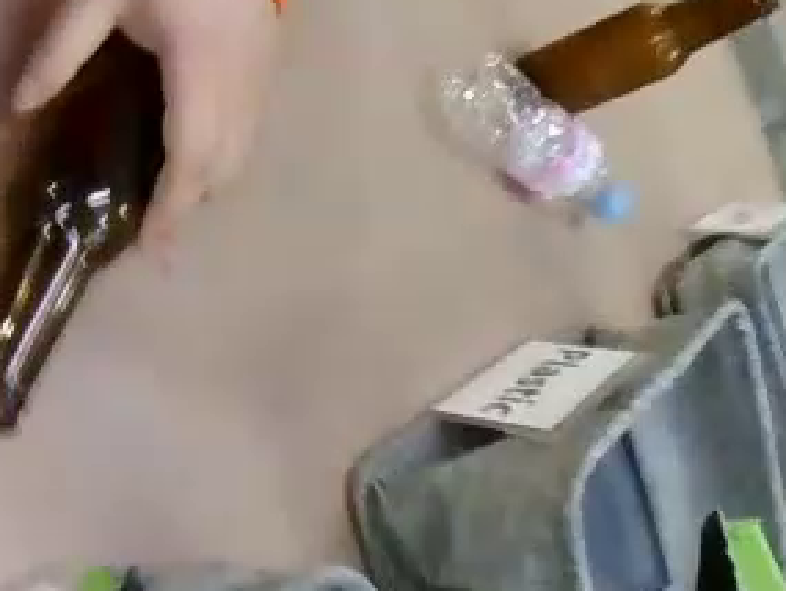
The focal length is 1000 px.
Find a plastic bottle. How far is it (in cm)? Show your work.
Pixel: (506, 125)
Edge pixels: (510, 178), (564, 112)
Size in the image = sqrt((564 - 510)^2 + (178 - 112)^2) = 85 px
Physical size ≈ 5.5 cm
Distance from the camera = focal length * physical size / size in the image = 1000 * 5.5 / 85 = 64.7 cm
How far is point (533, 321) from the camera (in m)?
0.623
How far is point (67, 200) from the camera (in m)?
0.357
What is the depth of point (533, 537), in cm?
41.3
